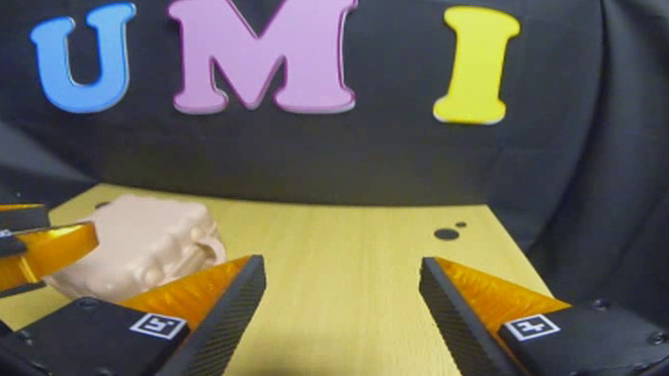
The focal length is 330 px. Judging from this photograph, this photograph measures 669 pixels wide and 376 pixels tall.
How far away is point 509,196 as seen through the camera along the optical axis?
0.724m

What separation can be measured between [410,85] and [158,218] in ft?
1.732

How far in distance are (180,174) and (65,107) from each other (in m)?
0.369

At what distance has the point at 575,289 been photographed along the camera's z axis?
66.9 cm

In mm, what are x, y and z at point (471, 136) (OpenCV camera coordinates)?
(292, -117, 634)

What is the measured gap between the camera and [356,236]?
2.167 ft

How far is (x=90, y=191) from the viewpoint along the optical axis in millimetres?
768

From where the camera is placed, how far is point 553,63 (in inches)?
21.17

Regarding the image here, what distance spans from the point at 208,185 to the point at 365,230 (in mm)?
380

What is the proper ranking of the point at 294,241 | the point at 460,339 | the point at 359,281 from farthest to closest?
the point at 294,241 → the point at 359,281 → the point at 460,339

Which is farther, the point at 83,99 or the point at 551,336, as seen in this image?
the point at 83,99

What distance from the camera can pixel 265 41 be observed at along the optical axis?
524 millimetres

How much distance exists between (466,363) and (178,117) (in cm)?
68.1

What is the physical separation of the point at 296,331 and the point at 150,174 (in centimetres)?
56.7

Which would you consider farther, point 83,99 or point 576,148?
point 576,148

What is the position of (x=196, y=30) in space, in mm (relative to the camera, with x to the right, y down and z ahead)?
(-268, -332, 504)

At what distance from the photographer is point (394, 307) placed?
45.9cm

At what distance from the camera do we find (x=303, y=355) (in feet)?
1.210

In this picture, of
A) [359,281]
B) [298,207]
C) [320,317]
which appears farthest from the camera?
[298,207]

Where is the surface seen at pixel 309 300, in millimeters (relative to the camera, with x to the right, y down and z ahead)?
(-39, 203, 478)

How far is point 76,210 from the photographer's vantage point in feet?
2.203

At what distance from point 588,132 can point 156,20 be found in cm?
105.3

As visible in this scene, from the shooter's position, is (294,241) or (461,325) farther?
(294,241)
